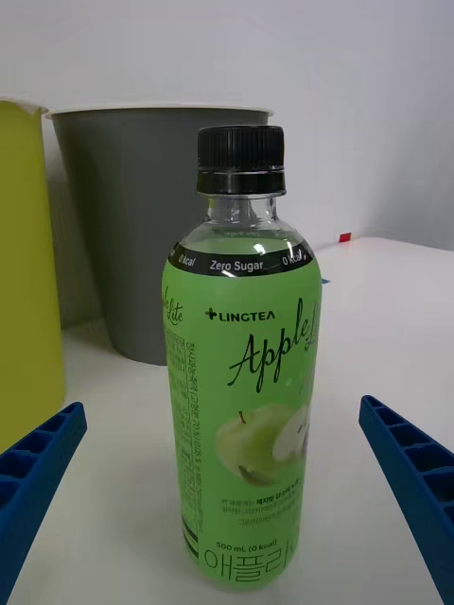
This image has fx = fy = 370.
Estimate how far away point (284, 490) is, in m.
0.159
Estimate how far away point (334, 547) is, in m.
0.199
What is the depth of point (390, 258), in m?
0.704
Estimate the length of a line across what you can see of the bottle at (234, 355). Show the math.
Physical span ~ 5.9 cm
Edges: (166, 355), (316, 355)
Span in the image = 316 - 166 = 150 px
